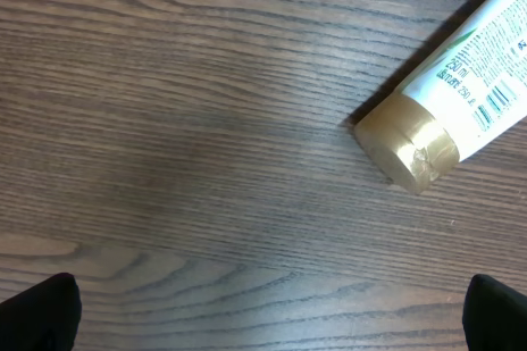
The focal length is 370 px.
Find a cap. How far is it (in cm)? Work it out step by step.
Position in the image: (407, 142)
Opposite edges: (376, 108), (438, 177)
Apparent size = √((438 − 376)² + (177 − 108)²) = 93 px
Physical size ≈ 4.4 cm
Depth = focal length × physical size ÷ apparent size = 370 × 4.4 ÷ 93 = 17.5 cm
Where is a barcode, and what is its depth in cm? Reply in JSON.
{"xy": [500, 100], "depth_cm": 17.1}
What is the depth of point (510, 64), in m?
0.171
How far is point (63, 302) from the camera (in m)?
0.090
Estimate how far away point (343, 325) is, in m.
0.237
